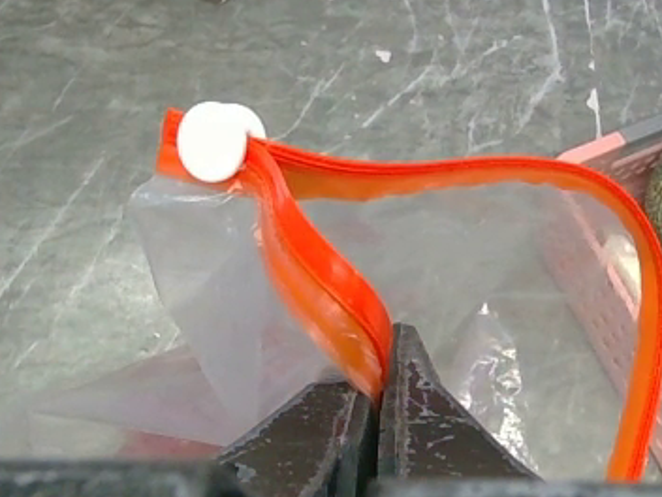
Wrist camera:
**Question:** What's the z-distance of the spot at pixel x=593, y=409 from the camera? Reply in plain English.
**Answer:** The spot at pixel x=593, y=409 is at a depth of 48.7 centimetres.

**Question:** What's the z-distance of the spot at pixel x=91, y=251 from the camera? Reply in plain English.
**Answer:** The spot at pixel x=91, y=251 is at a depth of 50.0 centimetres.

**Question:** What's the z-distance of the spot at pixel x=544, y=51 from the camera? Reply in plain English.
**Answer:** The spot at pixel x=544, y=51 is at a depth of 60.4 centimetres.

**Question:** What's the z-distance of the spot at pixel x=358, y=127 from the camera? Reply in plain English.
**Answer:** The spot at pixel x=358, y=127 is at a depth of 55.7 centimetres.

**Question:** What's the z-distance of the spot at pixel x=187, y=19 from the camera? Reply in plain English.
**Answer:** The spot at pixel x=187, y=19 is at a depth of 57.7 centimetres.

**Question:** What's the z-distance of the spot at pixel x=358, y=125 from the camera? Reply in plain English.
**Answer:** The spot at pixel x=358, y=125 is at a depth of 55.8 centimetres.

